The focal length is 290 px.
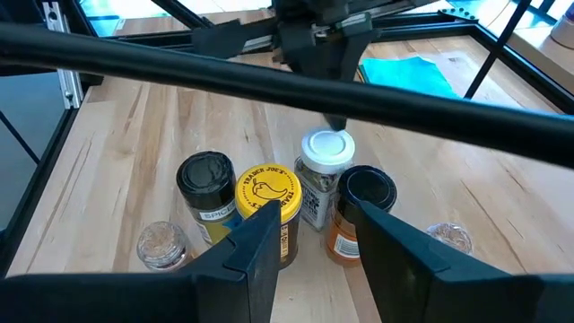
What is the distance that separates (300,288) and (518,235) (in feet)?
0.79

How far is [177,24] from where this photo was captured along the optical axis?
0.61 m

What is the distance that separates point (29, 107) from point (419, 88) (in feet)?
1.96

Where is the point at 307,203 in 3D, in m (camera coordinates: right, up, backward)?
(0.014, -0.037, -0.272)

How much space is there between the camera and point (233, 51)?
0.18m

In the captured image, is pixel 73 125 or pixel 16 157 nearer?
pixel 16 157

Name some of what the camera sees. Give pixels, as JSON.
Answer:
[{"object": "yellow-lidded jar", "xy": [267, 194]}]

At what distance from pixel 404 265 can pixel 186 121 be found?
1.319 ft

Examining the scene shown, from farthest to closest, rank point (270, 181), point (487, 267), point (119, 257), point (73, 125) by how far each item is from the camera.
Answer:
1. point (73, 125)
2. point (119, 257)
3. point (270, 181)
4. point (487, 267)

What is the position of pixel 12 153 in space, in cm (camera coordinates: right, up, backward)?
(-36.9, 1.2, -37.9)

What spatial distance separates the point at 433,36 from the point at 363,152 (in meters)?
0.38

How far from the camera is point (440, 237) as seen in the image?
244 mm

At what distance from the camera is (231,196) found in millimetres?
232

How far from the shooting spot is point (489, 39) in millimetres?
563

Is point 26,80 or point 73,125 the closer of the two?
point 73,125

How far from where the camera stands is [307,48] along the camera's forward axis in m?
0.20

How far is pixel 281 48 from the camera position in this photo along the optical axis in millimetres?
196

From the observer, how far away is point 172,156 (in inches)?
14.75
